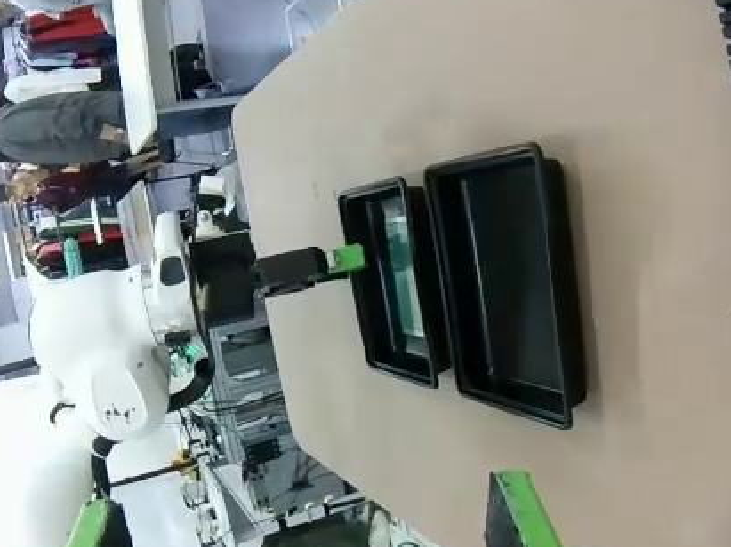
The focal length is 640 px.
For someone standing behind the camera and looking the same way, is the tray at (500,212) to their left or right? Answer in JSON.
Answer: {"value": "right"}
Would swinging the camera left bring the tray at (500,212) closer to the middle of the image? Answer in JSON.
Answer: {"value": "no"}
